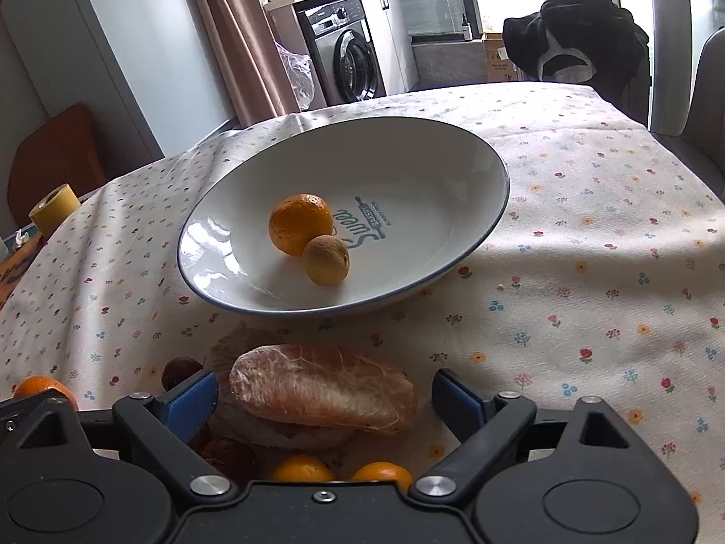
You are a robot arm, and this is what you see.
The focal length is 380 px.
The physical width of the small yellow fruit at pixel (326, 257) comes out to 25 mm.
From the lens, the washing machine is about 1539 mm away.
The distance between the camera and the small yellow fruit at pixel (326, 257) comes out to 201 mm.
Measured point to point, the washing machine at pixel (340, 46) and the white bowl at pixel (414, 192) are 1652 mm apart.
